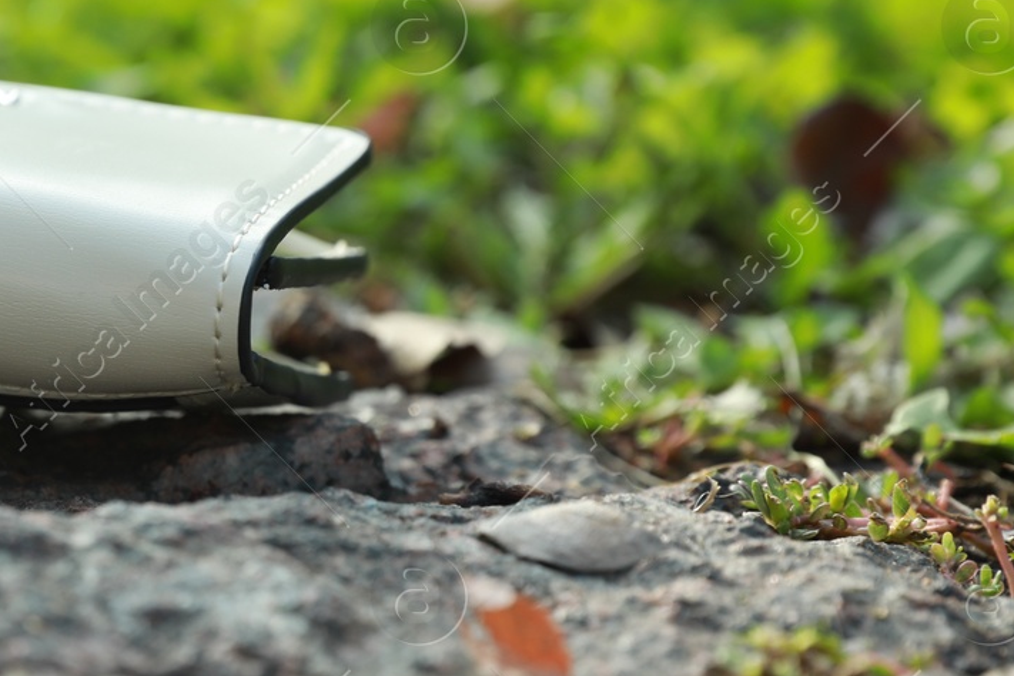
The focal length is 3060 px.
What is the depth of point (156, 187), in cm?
33.7
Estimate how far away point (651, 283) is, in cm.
43.5
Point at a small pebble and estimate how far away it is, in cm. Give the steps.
Pixel: (574, 538)
Endpoints: (484, 529), (655, 545)
Apparent size = √((655 − 484)² + (545 − 529)²) = 172 px
True size ≈ 1.8 cm
Distance = focal length × true size / apparent size = 3060 × 1.8 / 172 = 32.0 cm
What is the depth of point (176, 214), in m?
0.333
